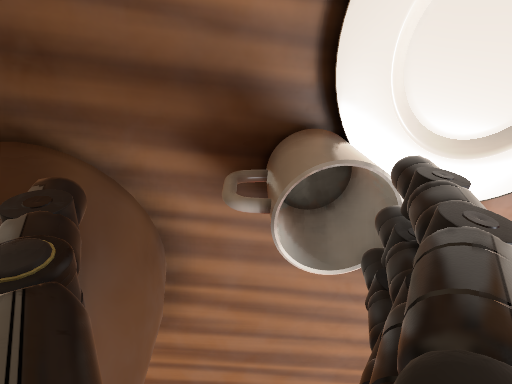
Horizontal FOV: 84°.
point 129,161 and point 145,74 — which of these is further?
point 129,161

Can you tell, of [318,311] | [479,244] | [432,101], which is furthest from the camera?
[318,311]

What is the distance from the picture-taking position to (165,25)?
222mm

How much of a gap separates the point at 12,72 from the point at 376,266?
1.022 ft

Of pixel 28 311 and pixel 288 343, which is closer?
pixel 28 311

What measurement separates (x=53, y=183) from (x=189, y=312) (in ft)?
0.876

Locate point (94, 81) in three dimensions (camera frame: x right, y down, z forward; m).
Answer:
(-0.135, -0.092, 0.238)

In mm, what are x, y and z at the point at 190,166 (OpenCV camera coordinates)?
(-63, -24, 272)

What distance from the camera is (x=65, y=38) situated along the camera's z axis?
22.4 cm

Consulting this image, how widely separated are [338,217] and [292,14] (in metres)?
0.173

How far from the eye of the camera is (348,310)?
14.20 inches

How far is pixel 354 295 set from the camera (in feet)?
1.148

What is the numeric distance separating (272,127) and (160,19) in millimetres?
122

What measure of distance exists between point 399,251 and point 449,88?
0.192 m

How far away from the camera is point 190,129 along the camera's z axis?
257 millimetres

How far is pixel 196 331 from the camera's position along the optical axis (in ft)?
1.214

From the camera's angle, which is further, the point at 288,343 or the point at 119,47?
the point at 288,343

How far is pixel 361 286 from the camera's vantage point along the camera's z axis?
344 millimetres

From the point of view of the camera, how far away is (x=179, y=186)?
281mm

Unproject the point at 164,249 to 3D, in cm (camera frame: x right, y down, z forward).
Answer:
(-10.1, 6.3, 31.3)

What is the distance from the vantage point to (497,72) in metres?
0.238

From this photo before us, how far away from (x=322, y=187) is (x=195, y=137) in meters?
0.130

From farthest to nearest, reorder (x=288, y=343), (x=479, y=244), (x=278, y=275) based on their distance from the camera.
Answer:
(x=288, y=343), (x=278, y=275), (x=479, y=244)
